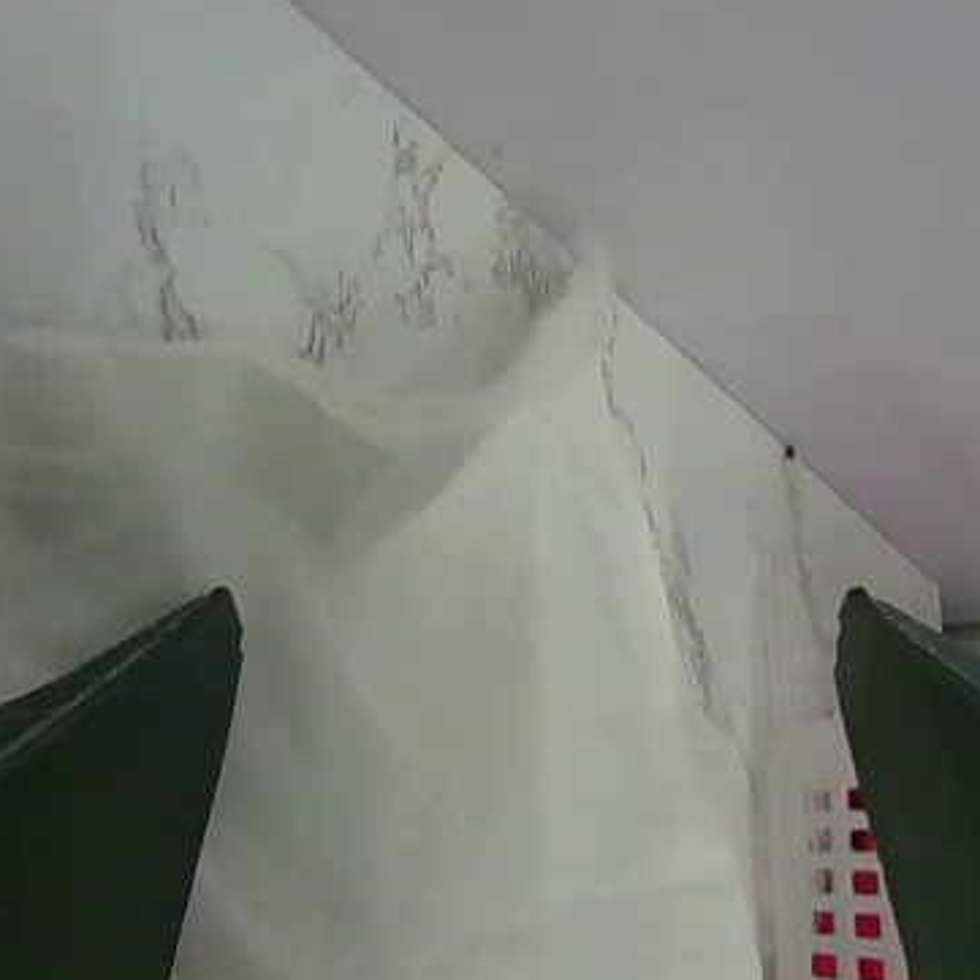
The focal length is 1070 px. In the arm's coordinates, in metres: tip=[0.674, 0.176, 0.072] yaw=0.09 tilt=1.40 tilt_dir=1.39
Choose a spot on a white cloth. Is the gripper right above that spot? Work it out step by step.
White cloth: pixel (470, 902)
Going straight down, the gripper lands at: (297, 657)
Gap right in the image ≈ 0.050 m
Gap up in the image ≈ -0.037 m
Image right, in the arm's axes = (cos(yaw), sin(yaw)) = (cos(0.09), sin(0.09)) = (0.996, 0.090)
Image up, in the arm's axes = (-sin(yaw), cos(yaw)) = (-0.090, 0.996)
Move = gap right * image right + gap up * image up = 0.050 * (0.996, 0.090) + (-0.037) * (-0.090, 0.996) = (0.053, -0.032) m
Goal = tip + move = (0.674, 0.176) + (0.053, -0.032) = (0.727, 0.144) m
Distance to move = sqrt(0.053^2 + (-0.032)^2) = 0.062 m
Lined up (within 0.02 m)? 0.062 >= 0.02, so no
